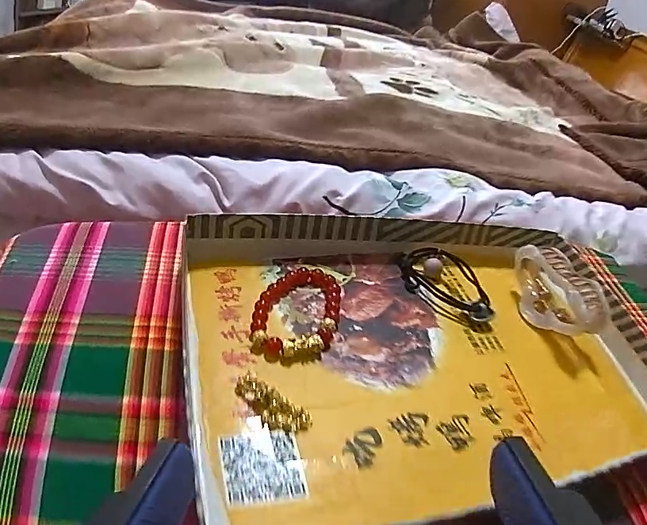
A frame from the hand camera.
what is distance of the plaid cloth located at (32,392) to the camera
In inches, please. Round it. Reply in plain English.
The distance between the lens and the plaid cloth located at (32,392) is 9 in.
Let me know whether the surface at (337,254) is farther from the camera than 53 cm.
No
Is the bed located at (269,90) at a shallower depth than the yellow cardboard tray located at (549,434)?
No
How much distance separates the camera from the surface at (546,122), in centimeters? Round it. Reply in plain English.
The surface at (546,122) is at a depth of 119 cm.
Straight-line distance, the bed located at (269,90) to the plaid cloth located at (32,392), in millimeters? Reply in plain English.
The plaid cloth located at (32,392) lies at a distance from the bed located at (269,90) of about 710 mm.
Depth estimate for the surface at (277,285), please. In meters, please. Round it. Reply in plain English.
From the lens, the surface at (277,285) is about 0.32 m away.
